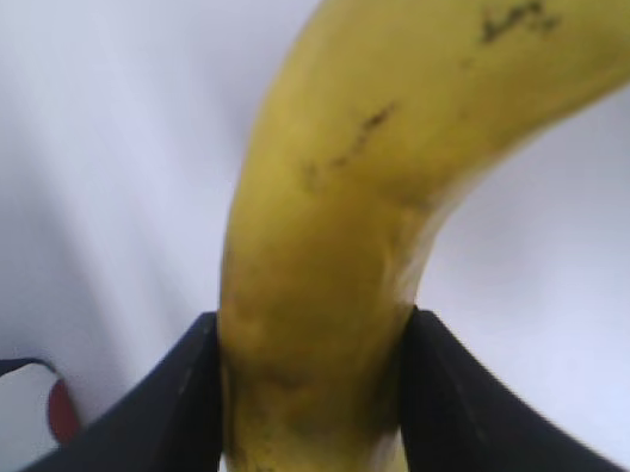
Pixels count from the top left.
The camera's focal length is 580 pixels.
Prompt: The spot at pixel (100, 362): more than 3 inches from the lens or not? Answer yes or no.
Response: yes

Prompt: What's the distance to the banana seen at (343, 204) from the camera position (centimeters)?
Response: 8.6

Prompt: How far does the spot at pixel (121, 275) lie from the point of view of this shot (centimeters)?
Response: 20.3

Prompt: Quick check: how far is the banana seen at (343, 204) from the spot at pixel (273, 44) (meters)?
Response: 0.093

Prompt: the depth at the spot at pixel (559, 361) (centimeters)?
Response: 15.2

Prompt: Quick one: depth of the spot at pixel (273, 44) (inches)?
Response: 6.4

